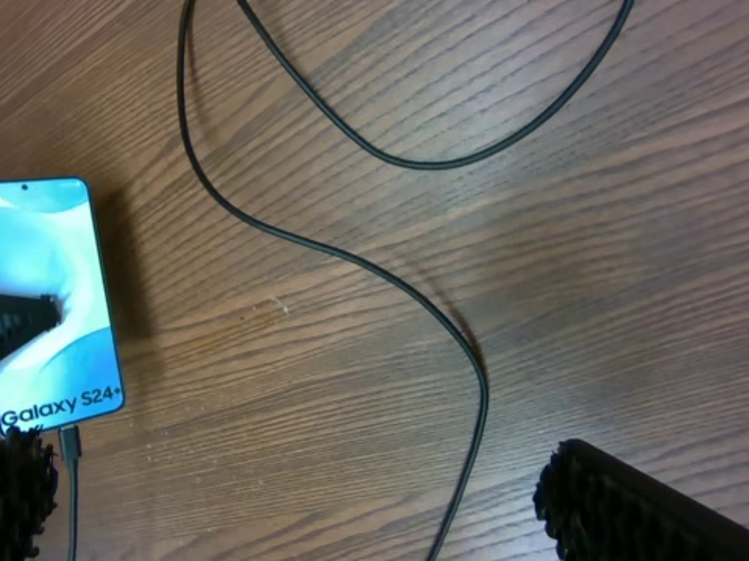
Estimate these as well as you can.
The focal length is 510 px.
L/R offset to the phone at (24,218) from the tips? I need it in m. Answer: Left 0.176 m
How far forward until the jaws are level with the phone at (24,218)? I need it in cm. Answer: 22.3 cm
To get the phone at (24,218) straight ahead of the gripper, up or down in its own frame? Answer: Down
